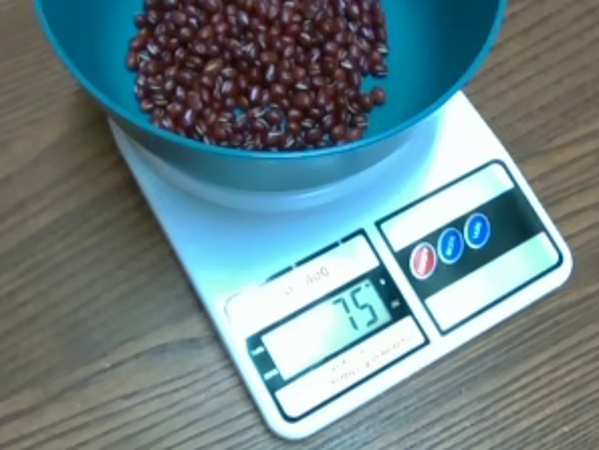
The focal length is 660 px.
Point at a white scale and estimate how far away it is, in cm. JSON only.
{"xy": [355, 273], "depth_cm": 27.4}
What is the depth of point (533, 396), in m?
0.280
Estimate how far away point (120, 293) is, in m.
0.285
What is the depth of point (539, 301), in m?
0.295
